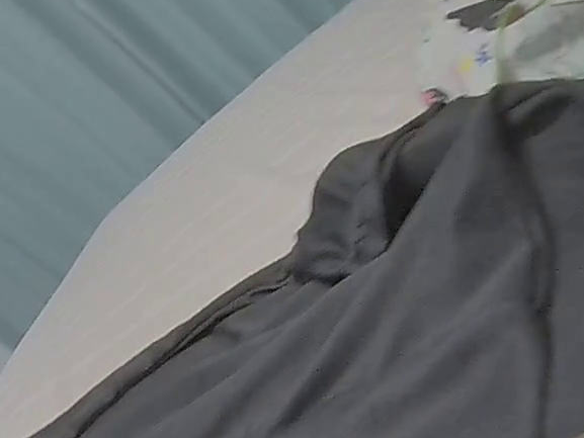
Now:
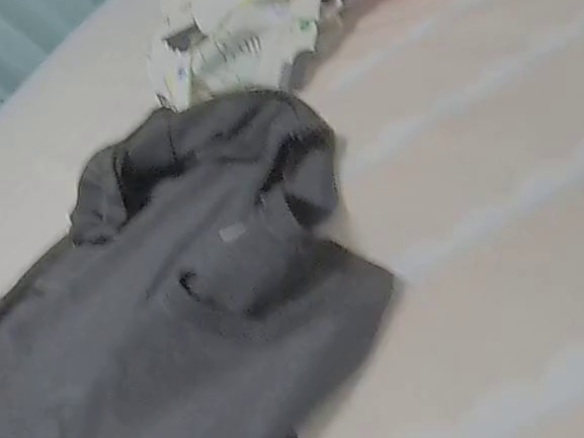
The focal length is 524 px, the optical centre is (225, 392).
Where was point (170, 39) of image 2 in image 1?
[462, 16]
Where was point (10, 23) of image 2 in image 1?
[222, 42]
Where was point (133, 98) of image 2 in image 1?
[376, 107]
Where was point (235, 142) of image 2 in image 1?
out of view
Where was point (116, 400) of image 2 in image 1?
out of view
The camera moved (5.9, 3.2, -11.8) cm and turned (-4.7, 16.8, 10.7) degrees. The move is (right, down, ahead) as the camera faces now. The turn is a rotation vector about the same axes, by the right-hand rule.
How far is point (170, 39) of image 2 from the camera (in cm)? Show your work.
Same point in image 1: (462, 16)
Lens distortion: too large to triangulate
Depth by eye ≈ 35.0 cm
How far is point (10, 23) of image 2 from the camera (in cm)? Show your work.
Same point in image 1: (222, 42)
Lens distortion: too large to triangulate
Depth by eye ≈ 130.6 cm
